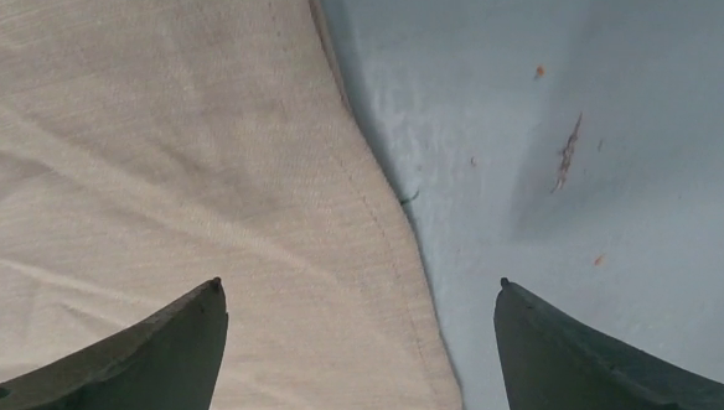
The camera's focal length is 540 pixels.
The difference in camera distance, point <89, 250> minus point <676, 98>, is 6 centimetres.
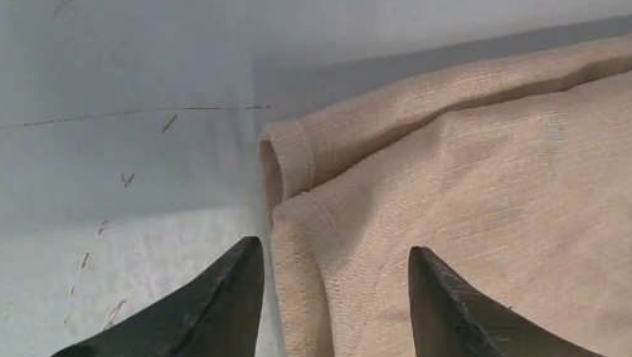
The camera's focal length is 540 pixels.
The difference in camera distance, point <340, 208> minus point <218, 302>, is 6 centimetres.
